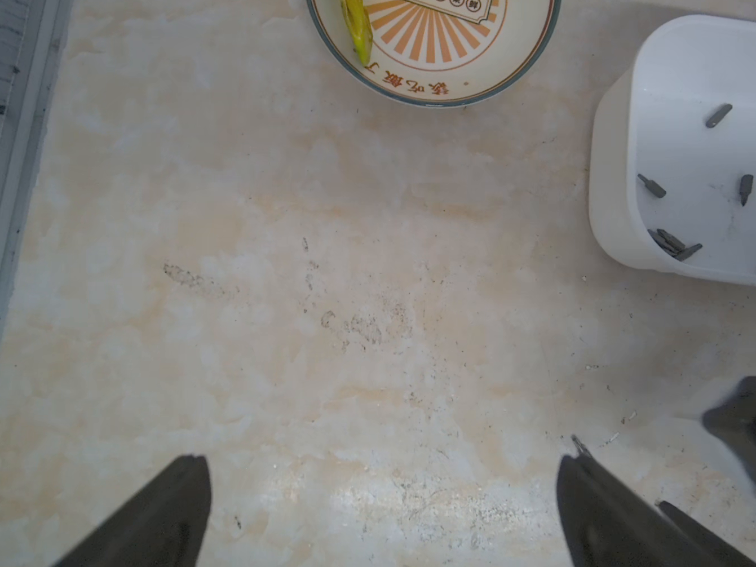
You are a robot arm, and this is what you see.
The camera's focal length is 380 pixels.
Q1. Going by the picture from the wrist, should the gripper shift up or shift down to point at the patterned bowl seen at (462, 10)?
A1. up

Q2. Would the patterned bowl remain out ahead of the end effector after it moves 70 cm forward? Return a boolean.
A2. false

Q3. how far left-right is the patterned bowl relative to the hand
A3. right: 7.8 cm

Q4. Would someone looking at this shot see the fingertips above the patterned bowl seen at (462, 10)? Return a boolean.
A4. false

